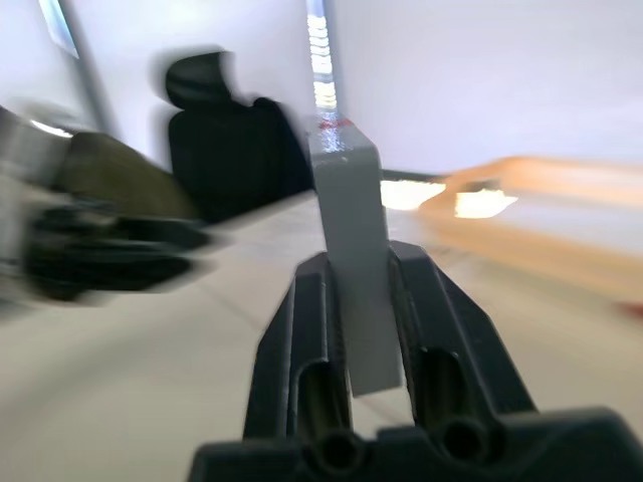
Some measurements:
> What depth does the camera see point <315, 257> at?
4.0 inches
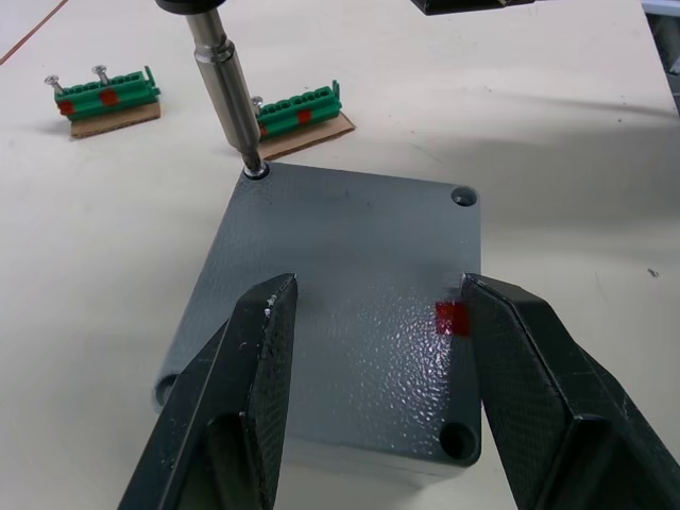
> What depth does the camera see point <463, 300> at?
3.9 inches
